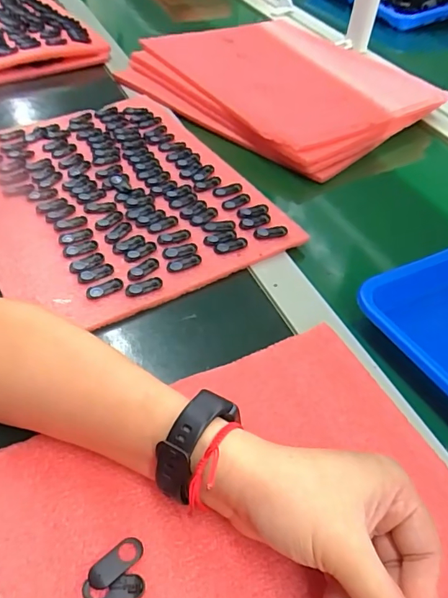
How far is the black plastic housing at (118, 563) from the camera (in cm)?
24.9
